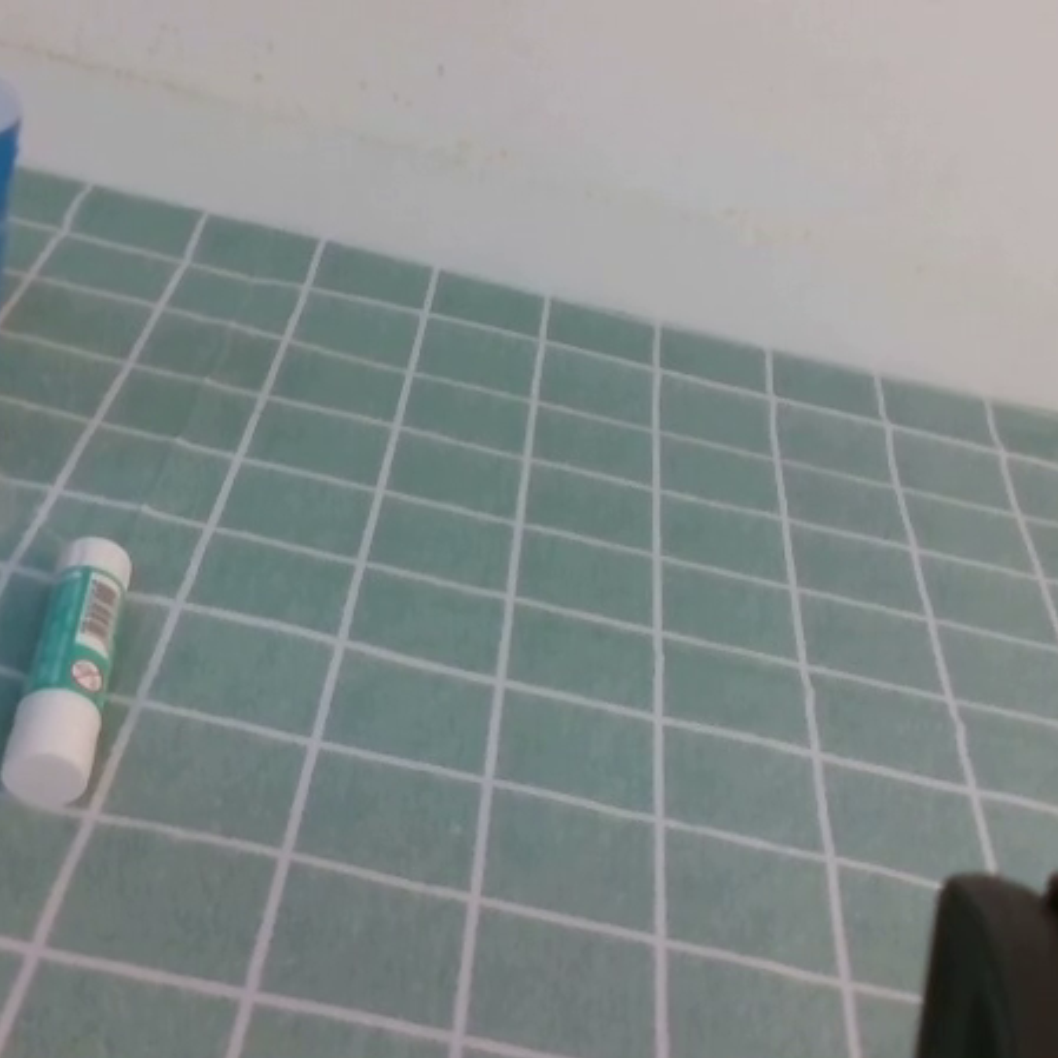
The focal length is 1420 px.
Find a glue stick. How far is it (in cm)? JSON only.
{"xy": [55, 731], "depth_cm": 34.5}
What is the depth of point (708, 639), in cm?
45.9
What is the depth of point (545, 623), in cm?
44.6
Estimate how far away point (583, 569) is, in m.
0.471
